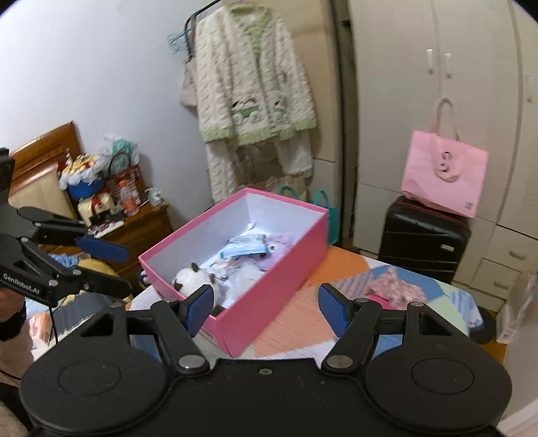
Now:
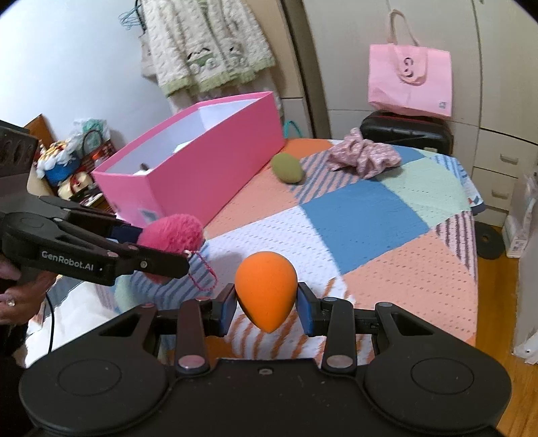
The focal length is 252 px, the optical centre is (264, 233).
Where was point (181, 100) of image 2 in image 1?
[218, 148]
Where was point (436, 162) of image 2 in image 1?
[452, 301]
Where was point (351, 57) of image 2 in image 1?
[392, 138]
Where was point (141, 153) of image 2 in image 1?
[188, 239]
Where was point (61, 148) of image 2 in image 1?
[88, 165]
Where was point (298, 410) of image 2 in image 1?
on the gripper
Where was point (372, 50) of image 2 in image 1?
[414, 136]
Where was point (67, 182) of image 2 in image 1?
[89, 201]
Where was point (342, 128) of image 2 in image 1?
[367, 203]
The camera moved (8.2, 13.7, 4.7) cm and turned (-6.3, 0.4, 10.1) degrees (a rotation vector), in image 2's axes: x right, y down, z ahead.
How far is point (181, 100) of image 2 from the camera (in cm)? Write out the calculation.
Same point in image 1: (218, 148)
Lens distortion: too large to triangulate
Estimated depth ~ 91.4 cm
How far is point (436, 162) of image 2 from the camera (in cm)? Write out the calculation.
Same point in image 1: (452, 301)
Lens distortion: too large to triangulate
Estimated depth ~ 31.8 cm
